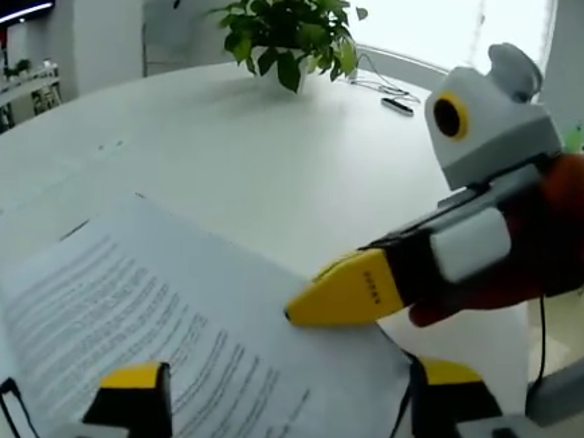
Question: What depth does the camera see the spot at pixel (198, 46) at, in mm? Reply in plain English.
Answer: The spot at pixel (198, 46) appears at a camera distance of 2436 millimeters.

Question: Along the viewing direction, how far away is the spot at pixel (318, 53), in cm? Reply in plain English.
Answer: In camera coordinates, the spot at pixel (318, 53) has a depth of 65.2 centimeters.

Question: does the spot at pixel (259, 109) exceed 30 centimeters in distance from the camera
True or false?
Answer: true

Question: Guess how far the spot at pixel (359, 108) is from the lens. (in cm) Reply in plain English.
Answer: The estimated depth of the spot at pixel (359, 108) from the camera is 68.1 centimeters.

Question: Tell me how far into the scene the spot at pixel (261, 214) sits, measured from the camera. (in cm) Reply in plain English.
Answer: The spot at pixel (261, 214) is at a depth of 27.8 centimeters.

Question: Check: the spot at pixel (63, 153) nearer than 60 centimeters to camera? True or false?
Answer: true

